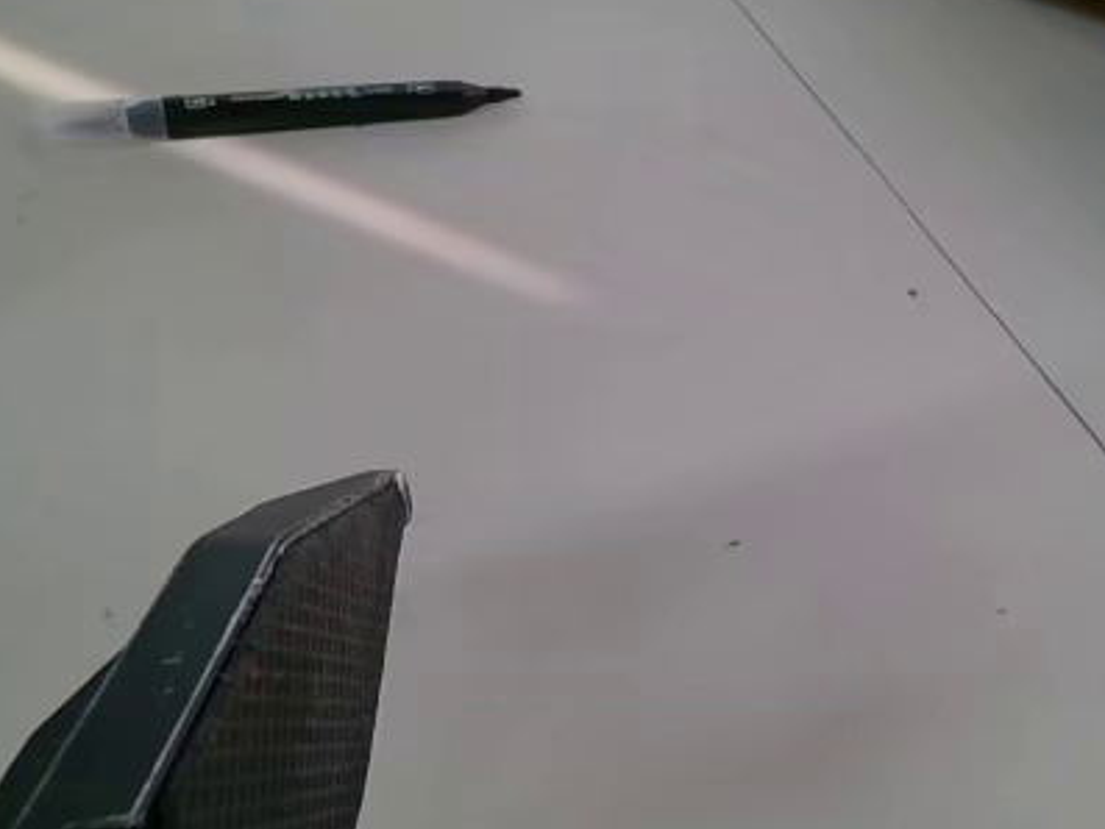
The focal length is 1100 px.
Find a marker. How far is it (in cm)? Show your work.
Position in the image: (340, 104)
Opposite edges: (54, 124), (512, 98)
Span in the image = √((512 - 54)² + (124 - 98)²) = 459 px
Physical span ≈ 13.6 cm
Distance from the camera = focal length · physical span / span in the image = 1100 · 13.6 / 459 = 32.6 cm
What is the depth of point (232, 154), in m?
0.32
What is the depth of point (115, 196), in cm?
30.1
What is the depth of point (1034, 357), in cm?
33.4
